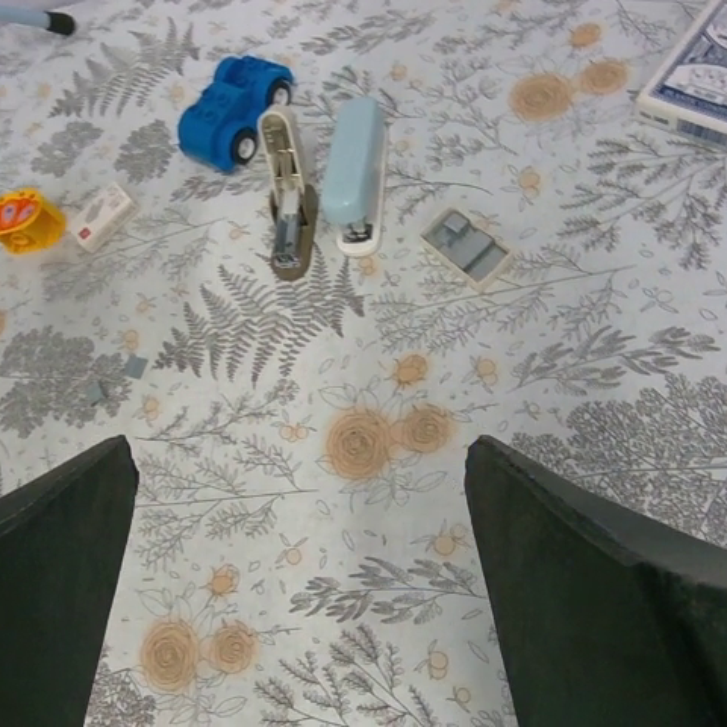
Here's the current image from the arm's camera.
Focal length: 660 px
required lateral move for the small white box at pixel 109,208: left
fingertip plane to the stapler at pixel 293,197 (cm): 30.1
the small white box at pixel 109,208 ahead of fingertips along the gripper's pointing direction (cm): 34.9
